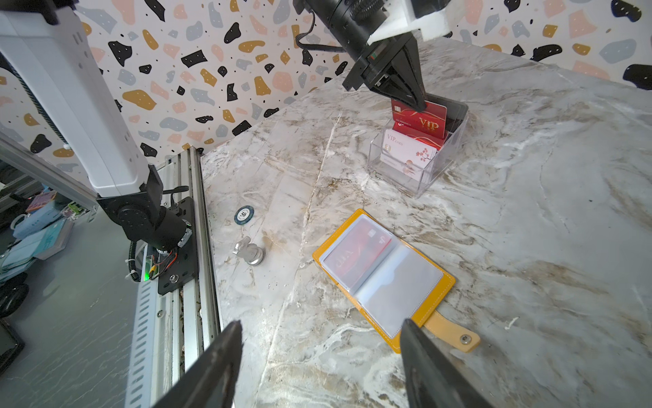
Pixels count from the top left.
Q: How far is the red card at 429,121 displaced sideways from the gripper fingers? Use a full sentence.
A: In the left-right direction, the red card at 429,121 is displaced from the claw by 0.159 m right.
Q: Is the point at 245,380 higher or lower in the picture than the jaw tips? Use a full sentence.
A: In the picture, the point at 245,380 appears lower than the jaw tips.
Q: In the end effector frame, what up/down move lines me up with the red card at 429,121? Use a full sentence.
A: Aligning the fingers with the red card at 429,121, as seen in the wrist camera, takes a vertical move of 0.036 m up.
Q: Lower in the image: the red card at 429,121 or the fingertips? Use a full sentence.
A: In the image, the fingertips appear lower than the red card at 429,121.
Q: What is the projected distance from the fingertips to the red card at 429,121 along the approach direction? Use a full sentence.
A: The approach-axis offset between the TCP and the red card at 429,121 is 0.278 m.
